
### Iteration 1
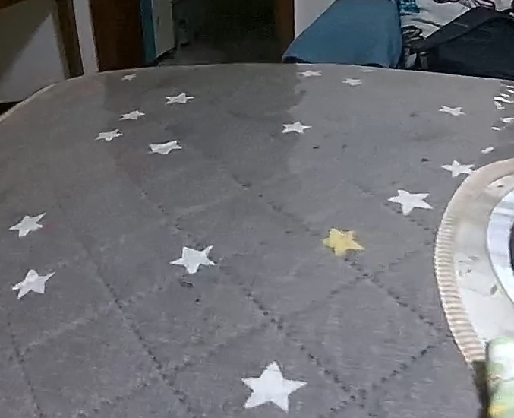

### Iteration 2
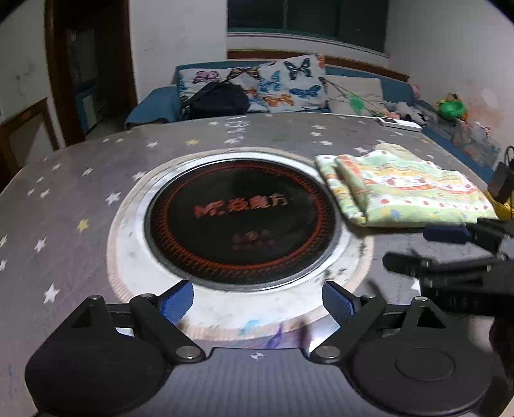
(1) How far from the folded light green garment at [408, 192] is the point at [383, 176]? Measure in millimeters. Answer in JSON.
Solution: {"value_mm": 46}
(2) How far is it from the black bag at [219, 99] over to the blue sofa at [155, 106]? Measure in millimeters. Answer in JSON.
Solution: {"value_mm": 425}
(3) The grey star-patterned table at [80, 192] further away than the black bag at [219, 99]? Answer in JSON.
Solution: {"value": false}
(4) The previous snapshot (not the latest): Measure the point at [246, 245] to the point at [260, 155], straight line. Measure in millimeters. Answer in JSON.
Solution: {"value_mm": 111}
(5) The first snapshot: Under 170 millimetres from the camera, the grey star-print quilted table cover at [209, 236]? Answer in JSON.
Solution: {"value": false}
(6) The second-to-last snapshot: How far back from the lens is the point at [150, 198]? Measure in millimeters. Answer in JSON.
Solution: {"value_mm": 345}
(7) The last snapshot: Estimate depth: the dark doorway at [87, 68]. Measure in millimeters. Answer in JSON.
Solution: {"value_mm": 2397}
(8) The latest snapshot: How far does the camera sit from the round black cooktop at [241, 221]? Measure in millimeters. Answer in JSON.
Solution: {"value_mm": 256}
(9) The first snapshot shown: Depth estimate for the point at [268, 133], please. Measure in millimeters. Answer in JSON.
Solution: {"value_mm": 419}
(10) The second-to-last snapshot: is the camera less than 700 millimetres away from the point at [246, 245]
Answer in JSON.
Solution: {"value": true}
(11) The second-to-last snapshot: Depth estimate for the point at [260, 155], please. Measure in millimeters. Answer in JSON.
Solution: {"value_mm": 385}
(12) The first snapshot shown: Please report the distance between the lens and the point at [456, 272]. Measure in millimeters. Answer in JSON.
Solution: {"value_mm": 256}
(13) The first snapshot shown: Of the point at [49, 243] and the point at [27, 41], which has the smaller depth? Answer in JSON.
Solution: {"value": "point at [49, 243]"}
